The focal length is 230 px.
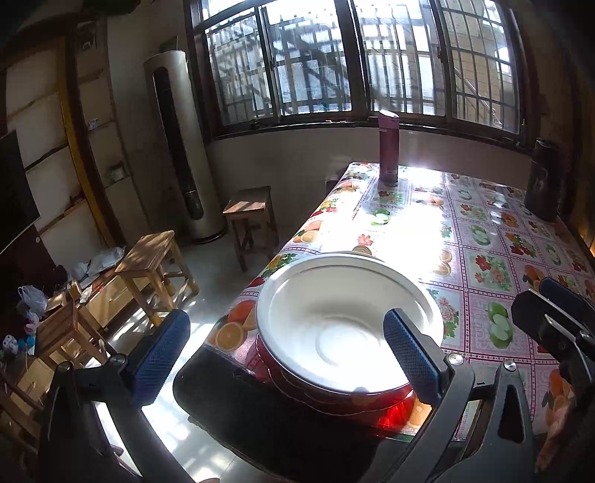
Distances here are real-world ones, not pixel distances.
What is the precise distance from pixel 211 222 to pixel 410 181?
169.0 cm

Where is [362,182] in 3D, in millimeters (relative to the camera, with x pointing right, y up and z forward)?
(231, 184, 650)

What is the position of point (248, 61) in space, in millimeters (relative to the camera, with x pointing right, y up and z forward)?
(-303, 1472, 1401)

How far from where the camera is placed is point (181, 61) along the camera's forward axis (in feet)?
4.034

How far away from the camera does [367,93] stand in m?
1.243

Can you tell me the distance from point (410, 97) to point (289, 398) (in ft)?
5.472

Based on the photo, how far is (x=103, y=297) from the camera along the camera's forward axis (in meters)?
1.109

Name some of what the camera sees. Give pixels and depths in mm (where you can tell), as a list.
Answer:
- red ribbed glass dishes [376, 407]
- table [483, 238]
- wide white ceramic bowl [350, 327]: 208 mm

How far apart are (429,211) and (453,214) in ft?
0.224

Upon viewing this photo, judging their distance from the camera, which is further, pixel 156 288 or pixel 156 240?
pixel 156 240

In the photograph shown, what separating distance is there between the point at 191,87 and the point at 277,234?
4.776 feet

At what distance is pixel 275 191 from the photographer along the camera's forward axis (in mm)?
1835

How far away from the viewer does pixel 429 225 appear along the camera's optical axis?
430mm

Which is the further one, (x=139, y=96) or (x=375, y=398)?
(x=139, y=96)

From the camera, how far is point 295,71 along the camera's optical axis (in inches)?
53.06

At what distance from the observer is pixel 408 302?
0.186 m

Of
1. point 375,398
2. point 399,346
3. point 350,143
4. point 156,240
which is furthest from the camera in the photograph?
point 350,143

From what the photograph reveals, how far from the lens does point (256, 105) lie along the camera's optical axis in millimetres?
1629
